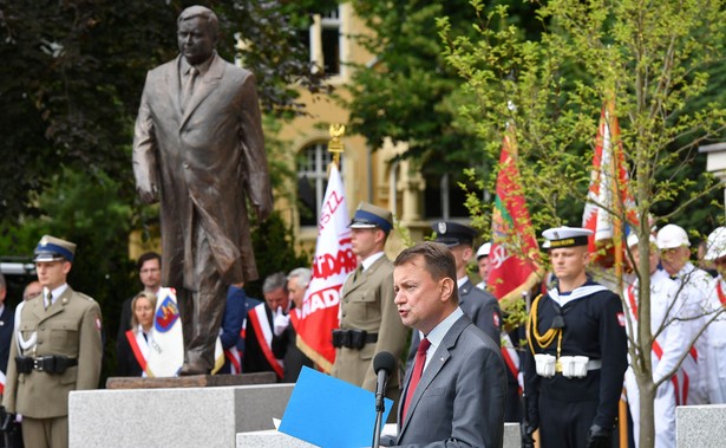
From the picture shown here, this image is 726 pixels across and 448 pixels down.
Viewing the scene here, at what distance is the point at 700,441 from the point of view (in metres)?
8.77

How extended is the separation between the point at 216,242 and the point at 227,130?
2.59 ft

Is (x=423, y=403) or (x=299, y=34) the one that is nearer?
(x=423, y=403)

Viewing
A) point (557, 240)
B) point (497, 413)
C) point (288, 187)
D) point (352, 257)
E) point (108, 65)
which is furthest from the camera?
point (288, 187)

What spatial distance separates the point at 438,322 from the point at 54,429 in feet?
23.2

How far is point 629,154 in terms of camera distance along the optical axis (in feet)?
33.8

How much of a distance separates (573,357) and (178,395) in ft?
8.73

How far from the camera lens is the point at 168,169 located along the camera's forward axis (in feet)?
36.6

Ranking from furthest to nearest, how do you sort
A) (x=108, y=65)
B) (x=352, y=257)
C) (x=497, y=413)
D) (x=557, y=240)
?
(x=108, y=65) > (x=352, y=257) > (x=557, y=240) > (x=497, y=413)

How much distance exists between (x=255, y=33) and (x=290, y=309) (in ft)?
16.3

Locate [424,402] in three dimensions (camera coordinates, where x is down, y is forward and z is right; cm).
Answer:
(67, 591, 23)

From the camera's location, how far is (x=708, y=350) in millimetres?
12102

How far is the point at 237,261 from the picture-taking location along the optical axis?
11.1m

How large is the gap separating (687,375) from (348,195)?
34881 millimetres

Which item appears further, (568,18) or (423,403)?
(568,18)

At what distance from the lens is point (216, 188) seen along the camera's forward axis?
11070mm

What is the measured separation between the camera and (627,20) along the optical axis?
10.2 meters

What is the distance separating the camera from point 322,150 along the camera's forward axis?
157 ft

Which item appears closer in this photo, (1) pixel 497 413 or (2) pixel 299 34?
(1) pixel 497 413

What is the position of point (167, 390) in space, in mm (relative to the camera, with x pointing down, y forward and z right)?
(1125, 10672, -1324)

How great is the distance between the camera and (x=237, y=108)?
1112 centimetres

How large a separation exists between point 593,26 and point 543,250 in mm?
3220

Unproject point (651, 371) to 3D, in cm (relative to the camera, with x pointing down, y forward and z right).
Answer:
(94, 1009, 184)
